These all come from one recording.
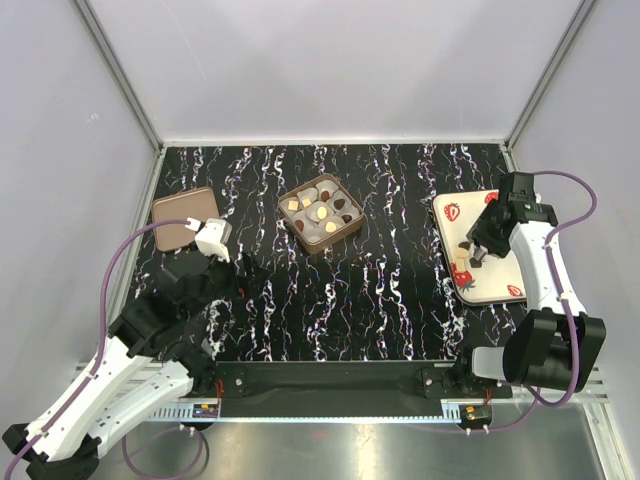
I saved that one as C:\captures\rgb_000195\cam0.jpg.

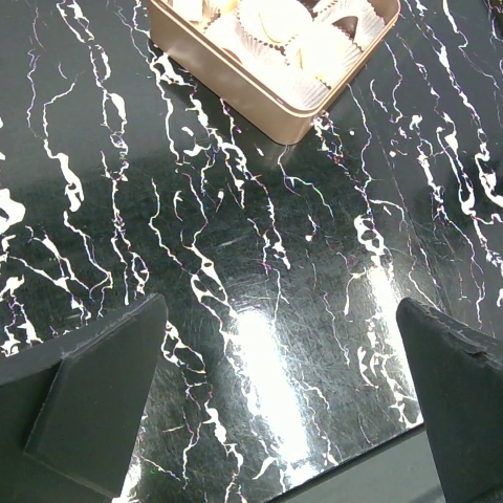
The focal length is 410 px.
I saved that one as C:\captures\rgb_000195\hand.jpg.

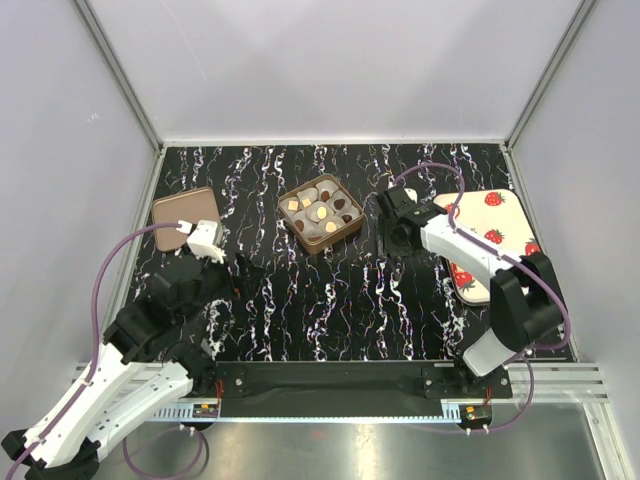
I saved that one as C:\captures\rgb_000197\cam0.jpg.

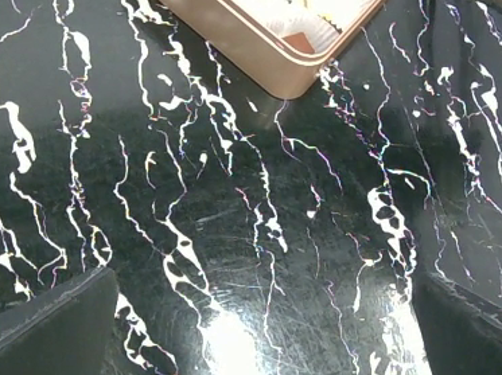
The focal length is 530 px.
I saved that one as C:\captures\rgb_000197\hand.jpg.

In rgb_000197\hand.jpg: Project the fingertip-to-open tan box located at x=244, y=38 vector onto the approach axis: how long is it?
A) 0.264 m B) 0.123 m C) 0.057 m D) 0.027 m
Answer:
A
